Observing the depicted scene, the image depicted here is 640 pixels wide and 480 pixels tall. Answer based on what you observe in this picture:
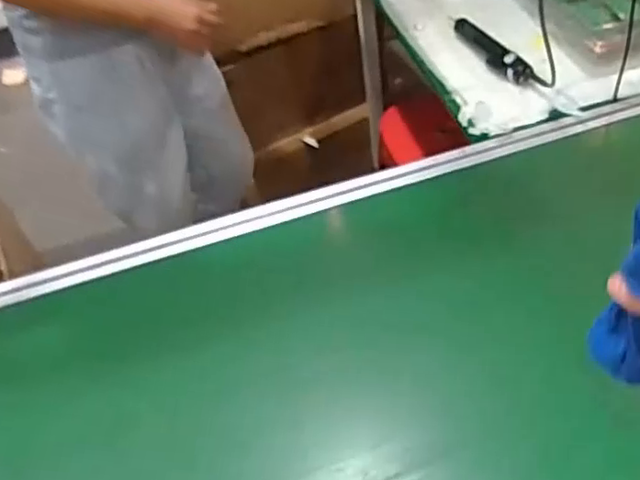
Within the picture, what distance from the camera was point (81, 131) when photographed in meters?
1.193

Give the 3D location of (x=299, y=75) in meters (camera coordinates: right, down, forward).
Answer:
(-0.044, -0.435, 1.703)

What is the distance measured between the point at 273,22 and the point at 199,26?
0.569m

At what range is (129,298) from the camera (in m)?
0.881

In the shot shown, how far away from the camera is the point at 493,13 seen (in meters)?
1.148

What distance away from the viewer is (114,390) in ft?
2.764

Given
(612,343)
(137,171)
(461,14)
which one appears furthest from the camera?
(137,171)

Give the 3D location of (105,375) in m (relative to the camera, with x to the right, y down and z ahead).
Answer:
(-0.269, 0.176, 0.850)

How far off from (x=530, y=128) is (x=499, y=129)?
5.2 cm

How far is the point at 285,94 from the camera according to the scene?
172.4 centimetres

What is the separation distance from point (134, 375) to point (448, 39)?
30.37 inches

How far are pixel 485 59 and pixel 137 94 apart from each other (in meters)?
0.622

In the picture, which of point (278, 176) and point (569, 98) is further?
point (278, 176)

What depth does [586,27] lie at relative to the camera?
1057mm

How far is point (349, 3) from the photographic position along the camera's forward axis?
1.595 m

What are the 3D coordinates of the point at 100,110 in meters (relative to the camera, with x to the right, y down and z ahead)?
(-0.373, -0.225, 1.184)

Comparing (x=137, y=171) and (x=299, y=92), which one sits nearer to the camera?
(x=137, y=171)

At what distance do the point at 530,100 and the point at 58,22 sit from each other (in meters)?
0.756

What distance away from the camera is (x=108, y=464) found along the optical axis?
0.809 m

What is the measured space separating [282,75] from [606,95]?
933 mm

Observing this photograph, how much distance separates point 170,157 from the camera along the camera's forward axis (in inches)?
51.23

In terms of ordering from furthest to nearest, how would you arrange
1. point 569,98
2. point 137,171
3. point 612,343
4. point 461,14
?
point 137,171, point 461,14, point 569,98, point 612,343

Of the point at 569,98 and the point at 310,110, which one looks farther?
the point at 310,110
